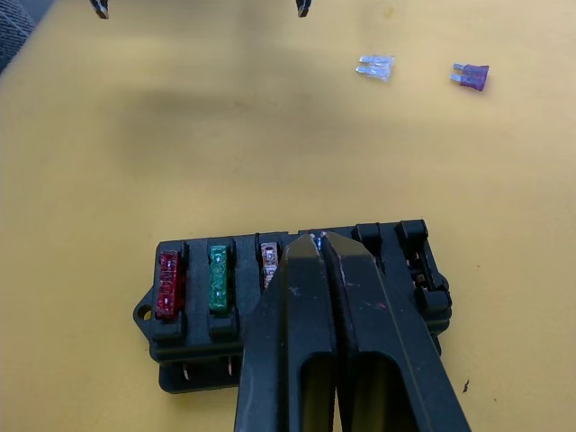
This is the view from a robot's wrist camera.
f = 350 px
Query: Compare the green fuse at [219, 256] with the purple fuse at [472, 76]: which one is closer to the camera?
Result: the green fuse
